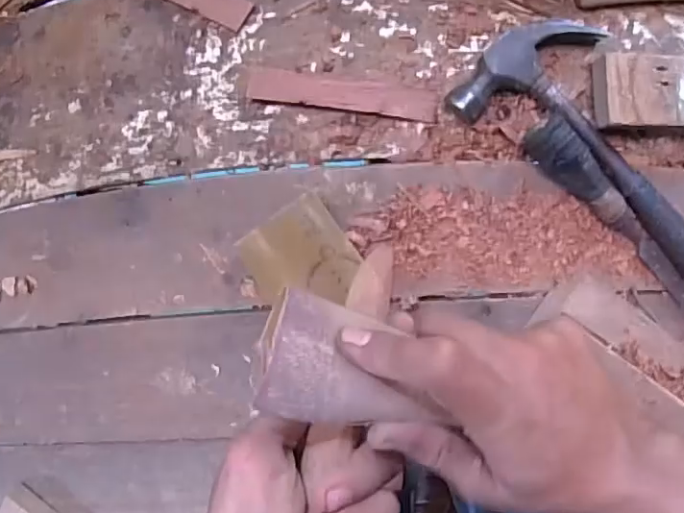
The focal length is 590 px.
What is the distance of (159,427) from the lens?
0.473 meters

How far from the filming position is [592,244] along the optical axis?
0.432 meters

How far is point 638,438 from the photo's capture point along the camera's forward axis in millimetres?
254

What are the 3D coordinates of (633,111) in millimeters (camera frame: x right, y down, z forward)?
(203, -113, 384)

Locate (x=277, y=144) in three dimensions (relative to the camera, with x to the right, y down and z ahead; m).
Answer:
(-0.051, -0.087, 0.450)

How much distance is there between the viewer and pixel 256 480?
0.226m

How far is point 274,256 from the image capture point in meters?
0.452

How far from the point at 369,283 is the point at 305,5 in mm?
260

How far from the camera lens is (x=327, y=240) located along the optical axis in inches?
17.31

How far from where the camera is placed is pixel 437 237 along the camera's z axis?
0.440 metres

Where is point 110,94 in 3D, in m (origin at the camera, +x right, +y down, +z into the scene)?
(-0.195, -0.139, 0.454)

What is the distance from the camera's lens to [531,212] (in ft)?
1.420

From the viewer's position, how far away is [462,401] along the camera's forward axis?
0.220 metres
